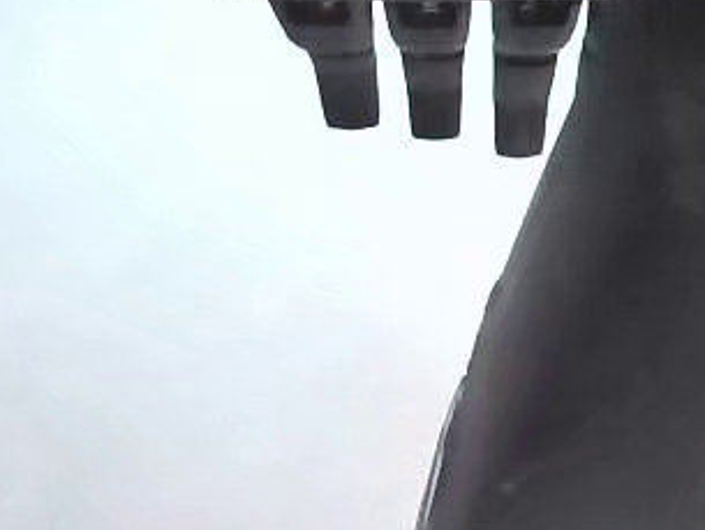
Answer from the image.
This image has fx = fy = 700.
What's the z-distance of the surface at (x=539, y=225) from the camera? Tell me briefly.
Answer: Along the camera's viewing axis, the surface at (x=539, y=225) is 6.8 centimeters out.
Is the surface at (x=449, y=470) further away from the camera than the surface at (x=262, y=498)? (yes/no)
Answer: no
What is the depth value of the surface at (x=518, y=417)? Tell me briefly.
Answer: The surface at (x=518, y=417) appears at a camera distance of 7.5 centimeters.
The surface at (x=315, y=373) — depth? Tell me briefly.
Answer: Seen from the camera, the surface at (x=315, y=373) lies at a depth of 71.7 centimeters.
